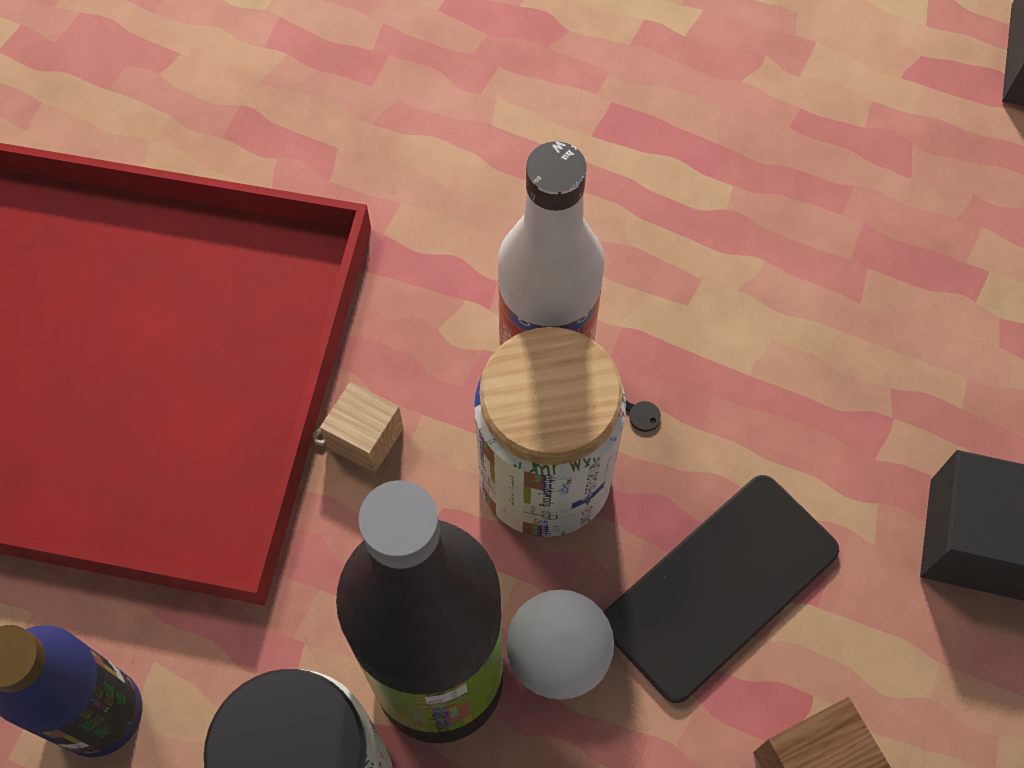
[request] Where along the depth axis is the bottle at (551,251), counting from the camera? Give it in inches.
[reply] 26.6 inches
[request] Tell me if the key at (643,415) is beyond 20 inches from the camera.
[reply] yes
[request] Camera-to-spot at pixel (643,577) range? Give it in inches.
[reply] 30.6 inches
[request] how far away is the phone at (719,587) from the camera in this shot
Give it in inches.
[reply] 30.4 inches
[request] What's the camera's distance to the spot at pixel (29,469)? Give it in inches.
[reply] 31.9 inches
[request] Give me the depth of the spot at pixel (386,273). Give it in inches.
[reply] 34.3 inches
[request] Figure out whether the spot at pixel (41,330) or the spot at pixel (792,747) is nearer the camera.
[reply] the spot at pixel (792,747)
